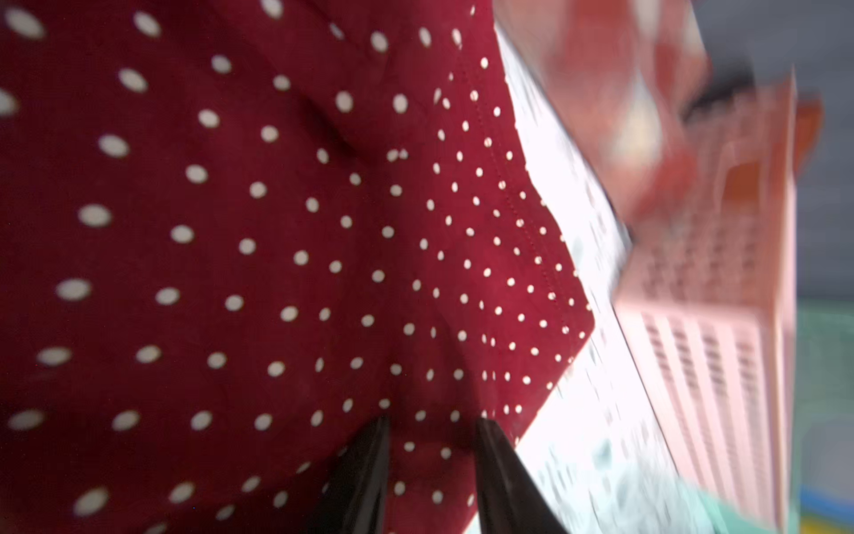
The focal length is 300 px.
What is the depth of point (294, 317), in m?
0.078
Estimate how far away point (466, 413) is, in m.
0.110
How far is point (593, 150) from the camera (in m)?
0.175
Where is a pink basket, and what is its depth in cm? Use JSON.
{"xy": [704, 299], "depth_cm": 18.2}
